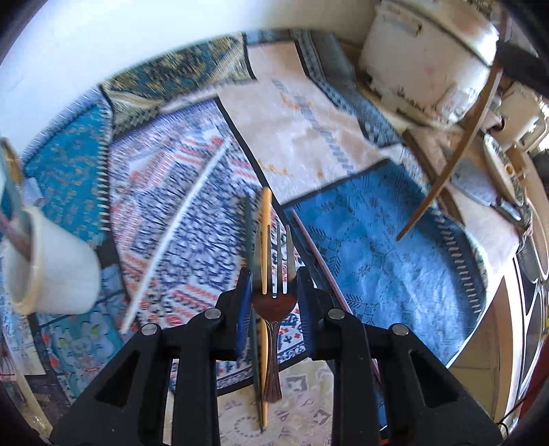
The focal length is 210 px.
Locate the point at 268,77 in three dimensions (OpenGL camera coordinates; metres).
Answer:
(-0.010, 0.241, -0.290)

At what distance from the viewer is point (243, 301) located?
89mm

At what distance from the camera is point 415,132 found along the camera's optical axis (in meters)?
0.263

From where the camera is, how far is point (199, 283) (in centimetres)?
17.3

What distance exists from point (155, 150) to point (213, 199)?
4.17 inches

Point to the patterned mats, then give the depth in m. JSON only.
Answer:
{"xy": [192, 219], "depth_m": 0.193}

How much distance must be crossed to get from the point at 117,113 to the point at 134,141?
96 mm

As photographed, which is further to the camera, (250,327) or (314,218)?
(314,218)

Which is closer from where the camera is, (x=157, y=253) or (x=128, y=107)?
(x=157, y=253)

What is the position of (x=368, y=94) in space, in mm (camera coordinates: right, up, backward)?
(173, 236, -309)

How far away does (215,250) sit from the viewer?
0.185 m

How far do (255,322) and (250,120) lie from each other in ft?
0.745

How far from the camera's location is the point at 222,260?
7.19 inches

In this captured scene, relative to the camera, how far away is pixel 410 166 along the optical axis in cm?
25.1

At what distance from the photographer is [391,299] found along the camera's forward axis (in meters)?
0.186

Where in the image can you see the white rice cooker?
(423,60)

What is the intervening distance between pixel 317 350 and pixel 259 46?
0.399 m

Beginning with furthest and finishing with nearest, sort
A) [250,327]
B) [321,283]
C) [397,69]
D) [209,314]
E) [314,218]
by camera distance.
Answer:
1. [397,69]
2. [314,218]
3. [321,283]
4. [250,327]
5. [209,314]

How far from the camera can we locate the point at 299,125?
24.9cm
